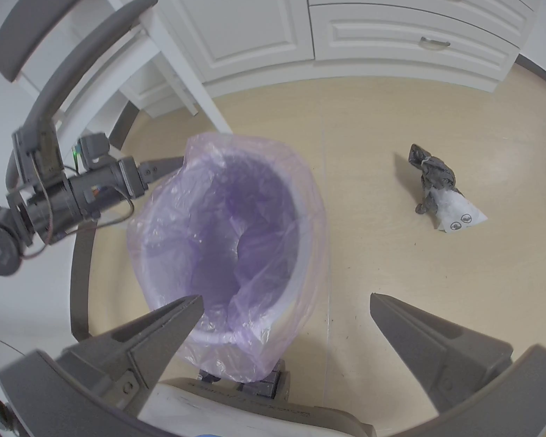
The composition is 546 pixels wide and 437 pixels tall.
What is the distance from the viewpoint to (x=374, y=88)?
46.6 centimetres

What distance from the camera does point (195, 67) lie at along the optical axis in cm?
49.1

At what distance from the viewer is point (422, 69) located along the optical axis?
38.6cm

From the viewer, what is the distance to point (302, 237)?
0.168m

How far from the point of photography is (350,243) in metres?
0.379

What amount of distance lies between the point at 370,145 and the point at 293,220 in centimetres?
39.4

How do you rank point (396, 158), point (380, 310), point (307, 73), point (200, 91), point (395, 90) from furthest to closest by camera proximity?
point (307, 73), point (395, 90), point (396, 158), point (200, 91), point (380, 310)

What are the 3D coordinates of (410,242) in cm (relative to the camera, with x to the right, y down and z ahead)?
(30.7, 5.8, 34.0)

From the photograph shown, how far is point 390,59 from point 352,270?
66.8 cm

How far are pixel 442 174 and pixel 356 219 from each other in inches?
8.09

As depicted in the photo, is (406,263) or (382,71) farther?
(382,71)

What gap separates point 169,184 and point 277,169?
0.147 meters

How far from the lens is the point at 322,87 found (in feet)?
1.704

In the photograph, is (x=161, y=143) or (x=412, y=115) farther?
(x=161, y=143)

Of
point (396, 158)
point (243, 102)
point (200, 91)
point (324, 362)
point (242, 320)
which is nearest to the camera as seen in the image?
point (242, 320)

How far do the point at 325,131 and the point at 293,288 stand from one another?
460mm

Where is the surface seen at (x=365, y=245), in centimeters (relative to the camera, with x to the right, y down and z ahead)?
(20.3, 6.2, 36.9)

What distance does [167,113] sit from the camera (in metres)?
0.714

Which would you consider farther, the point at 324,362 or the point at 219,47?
the point at 219,47

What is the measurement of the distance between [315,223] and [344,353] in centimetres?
33.7

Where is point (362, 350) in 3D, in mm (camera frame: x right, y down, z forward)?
(186, 284, 311)

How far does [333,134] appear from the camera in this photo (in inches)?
18.15

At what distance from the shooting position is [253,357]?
0.145 metres
